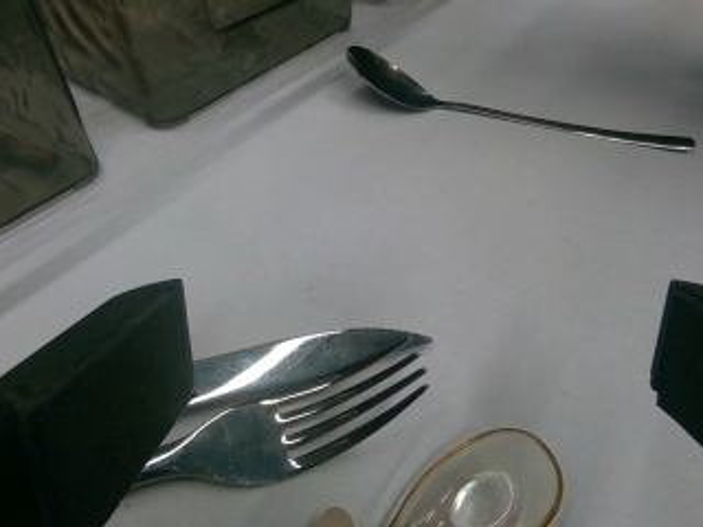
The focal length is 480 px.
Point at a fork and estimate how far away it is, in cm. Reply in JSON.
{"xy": [240, 453], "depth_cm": 12.4}
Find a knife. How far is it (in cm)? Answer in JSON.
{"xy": [308, 361], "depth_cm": 14.5}
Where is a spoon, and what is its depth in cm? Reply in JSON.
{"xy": [392, 82], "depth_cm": 23.5}
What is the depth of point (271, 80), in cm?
24.8
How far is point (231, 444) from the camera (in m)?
0.125
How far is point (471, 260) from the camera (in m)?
0.182
